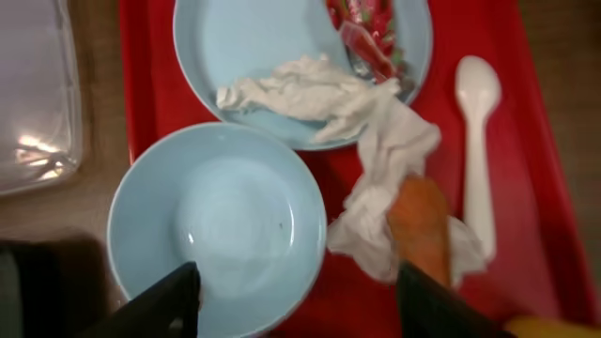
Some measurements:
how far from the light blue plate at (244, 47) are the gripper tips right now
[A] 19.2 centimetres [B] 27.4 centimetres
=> A
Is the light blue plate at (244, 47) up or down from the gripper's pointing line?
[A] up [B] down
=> A
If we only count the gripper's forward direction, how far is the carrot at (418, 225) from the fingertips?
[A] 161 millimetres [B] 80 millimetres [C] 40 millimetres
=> B
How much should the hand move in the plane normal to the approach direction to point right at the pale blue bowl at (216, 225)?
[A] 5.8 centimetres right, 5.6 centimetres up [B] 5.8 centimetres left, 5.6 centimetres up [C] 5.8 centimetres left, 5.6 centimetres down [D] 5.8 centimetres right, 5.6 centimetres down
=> C
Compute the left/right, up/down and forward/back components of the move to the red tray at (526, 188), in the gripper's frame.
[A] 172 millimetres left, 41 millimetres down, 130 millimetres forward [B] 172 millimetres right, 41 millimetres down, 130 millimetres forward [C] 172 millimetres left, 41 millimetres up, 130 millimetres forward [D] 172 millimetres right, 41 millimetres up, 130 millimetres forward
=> B
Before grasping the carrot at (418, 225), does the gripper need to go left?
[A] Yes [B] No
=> B
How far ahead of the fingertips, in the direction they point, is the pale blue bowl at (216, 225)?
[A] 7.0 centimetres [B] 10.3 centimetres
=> B
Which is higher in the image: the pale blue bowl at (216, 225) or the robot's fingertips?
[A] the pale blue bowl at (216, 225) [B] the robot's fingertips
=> A
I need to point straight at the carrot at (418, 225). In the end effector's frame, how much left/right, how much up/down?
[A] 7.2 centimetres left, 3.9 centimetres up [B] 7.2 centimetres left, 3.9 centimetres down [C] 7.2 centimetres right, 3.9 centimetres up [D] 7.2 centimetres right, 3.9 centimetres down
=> D
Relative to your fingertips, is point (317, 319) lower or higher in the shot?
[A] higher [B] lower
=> B
